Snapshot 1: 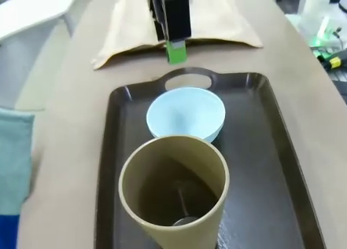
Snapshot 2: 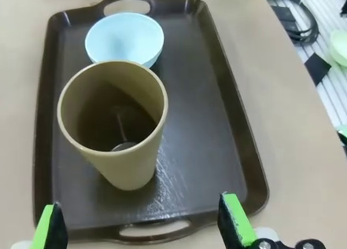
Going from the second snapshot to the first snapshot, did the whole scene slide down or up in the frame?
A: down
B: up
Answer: A
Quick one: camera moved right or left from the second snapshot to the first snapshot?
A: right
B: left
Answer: B
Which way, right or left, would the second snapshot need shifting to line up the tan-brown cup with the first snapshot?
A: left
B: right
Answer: B
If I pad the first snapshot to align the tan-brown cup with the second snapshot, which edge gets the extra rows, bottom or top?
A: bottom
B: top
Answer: A
